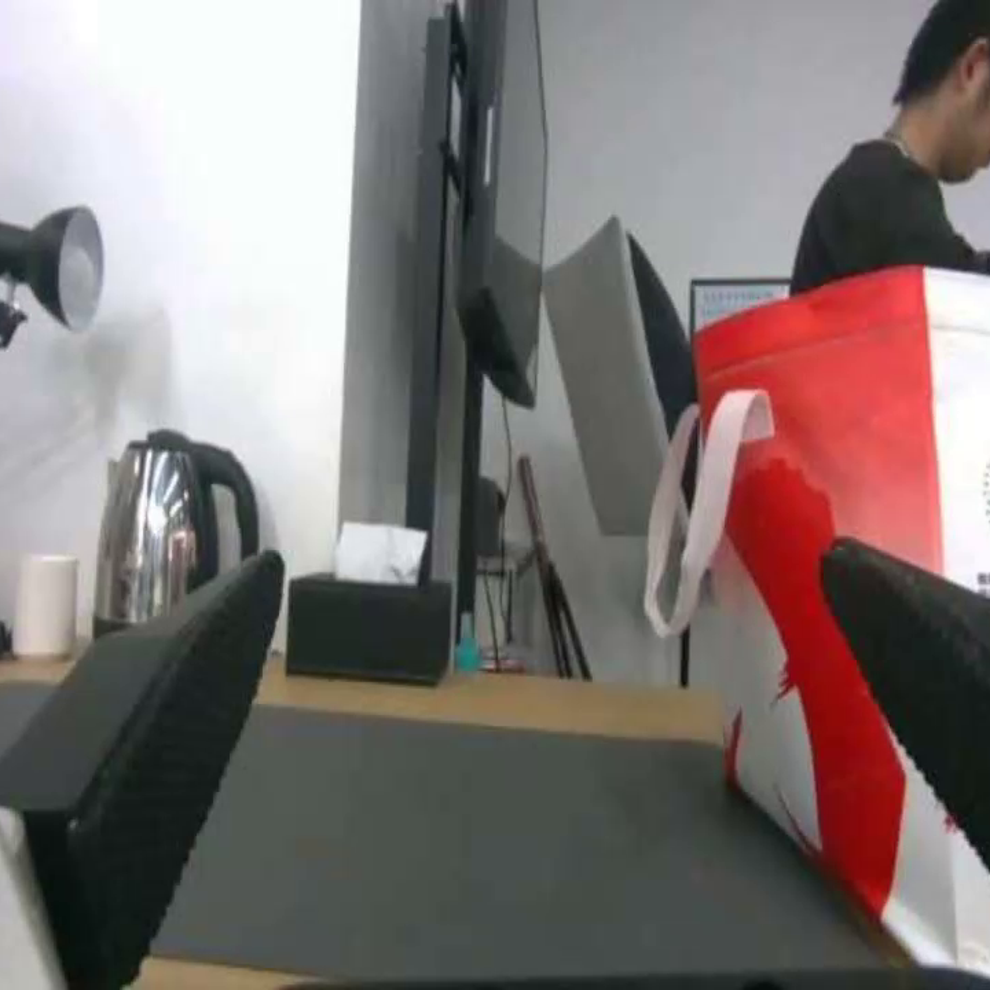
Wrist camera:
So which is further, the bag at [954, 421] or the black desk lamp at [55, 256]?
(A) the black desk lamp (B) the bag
(A) the black desk lamp
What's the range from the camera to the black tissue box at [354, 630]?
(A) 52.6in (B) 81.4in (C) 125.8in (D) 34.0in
(D) 34.0in
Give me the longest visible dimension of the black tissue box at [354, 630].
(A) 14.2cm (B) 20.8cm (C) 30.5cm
(B) 20.8cm
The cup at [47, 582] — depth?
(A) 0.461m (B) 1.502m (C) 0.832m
(C) 0.832m
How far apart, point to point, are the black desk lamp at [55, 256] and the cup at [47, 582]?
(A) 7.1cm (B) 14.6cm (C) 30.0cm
(C) 30.0cm
